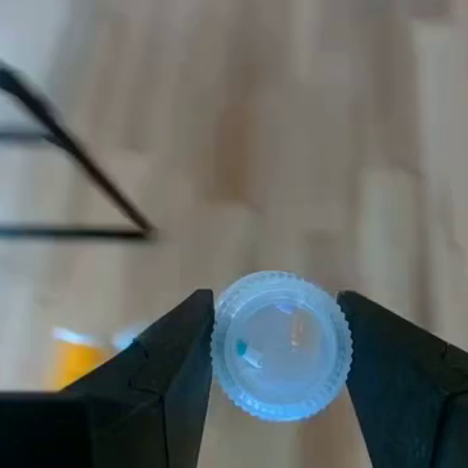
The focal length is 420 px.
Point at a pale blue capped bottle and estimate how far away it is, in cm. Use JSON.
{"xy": [281, 345], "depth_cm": 9.3}
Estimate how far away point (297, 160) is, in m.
0.325
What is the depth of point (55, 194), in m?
0.344
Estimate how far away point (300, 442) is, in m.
0.256
